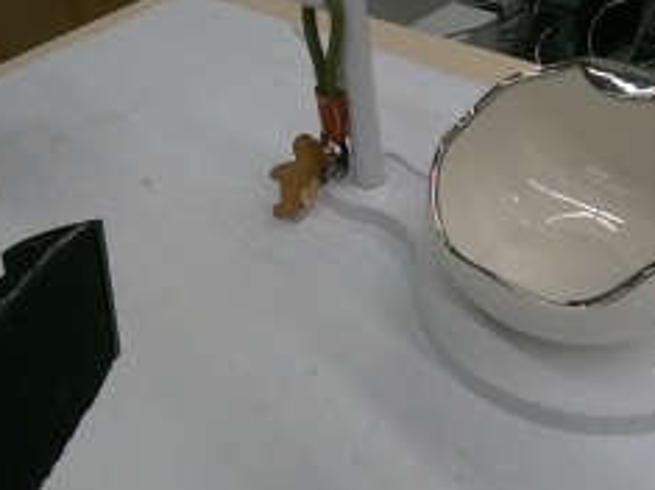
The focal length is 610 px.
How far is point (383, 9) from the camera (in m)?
2.176
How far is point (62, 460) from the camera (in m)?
0.294
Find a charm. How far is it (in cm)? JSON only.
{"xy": [296, 190], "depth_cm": 38.9}
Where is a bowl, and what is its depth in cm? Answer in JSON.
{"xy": [575, 201], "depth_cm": 31.4}
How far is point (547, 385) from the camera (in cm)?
27.4
